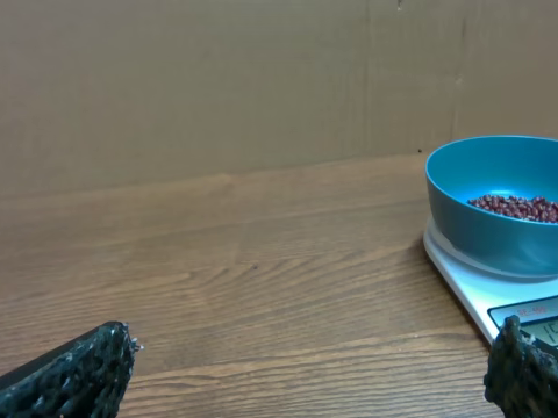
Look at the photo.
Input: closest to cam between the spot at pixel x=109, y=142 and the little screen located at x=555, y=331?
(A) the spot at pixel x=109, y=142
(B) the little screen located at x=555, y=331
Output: B
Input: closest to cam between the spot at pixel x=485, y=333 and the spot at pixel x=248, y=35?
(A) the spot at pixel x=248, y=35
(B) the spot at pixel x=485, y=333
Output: B
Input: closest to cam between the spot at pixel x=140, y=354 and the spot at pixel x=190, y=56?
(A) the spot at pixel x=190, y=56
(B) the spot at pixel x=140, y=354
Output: B
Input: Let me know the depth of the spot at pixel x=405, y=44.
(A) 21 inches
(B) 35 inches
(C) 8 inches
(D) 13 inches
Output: A
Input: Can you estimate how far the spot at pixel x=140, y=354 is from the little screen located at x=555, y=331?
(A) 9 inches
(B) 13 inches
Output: B
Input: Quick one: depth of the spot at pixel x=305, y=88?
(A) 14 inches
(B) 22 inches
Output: B
